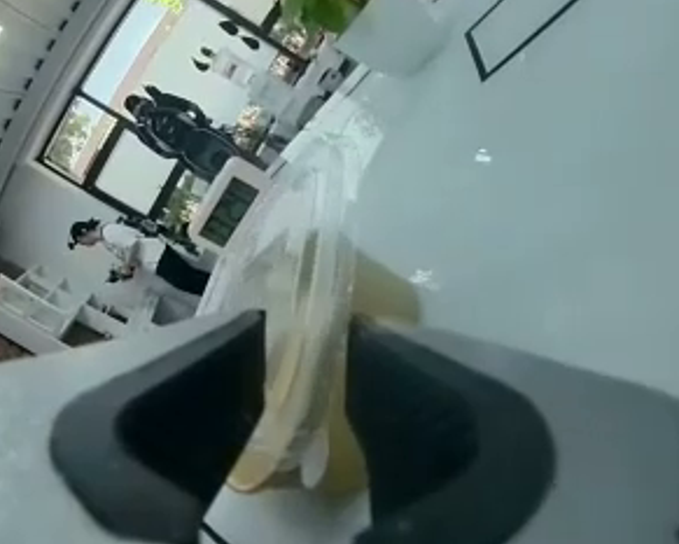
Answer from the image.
The point at [68, 293] and the point at [103, 17]: which is further from the camera? Reply in plain English. In this photo, of the point at [68, 293] and the point at [103, 17], the more distant one is the point at [68, 293].
The point at [115, 309] and the point at [243, 89]: which is further from the camera? Reply in plain English. In this photo, of the point at [115, 309] and the point at [243, 89], the more distant one is the point at [115, 309].
The point at [64, 33] and the point at [586, 311]: which is further from the camera? Reply in plain English. In this photo, of the point at [64, 33] and the point at [586, 311], the more distant one is the point at [64, 33].
Find the distance between the point at [117, 325] and the camera. Reply in plain English. From the lens, the point at [117, 325] is about 333 centimeters away.
The point at [586, 311] to the point at [68, 293], how far? Reply in plain English. A string stretched from the point at [586, 311] to the point at [68, 293] would measure 413 centimeters.
Measure the straight-line distance from the point at [117, 325] to the point at [115, 309]. Reply in plain English. The real-world distance between the point at [117, 325] and the point at [115, 309] is approximately 22 centimeters.
Not the pixel distance, the real one: how far is the point at [64, 33] from the point at [103, 17]? Reply in plain English. A string stretched from the point at [64, 33] to the point at [103, 17] would measure 44 centimeters.
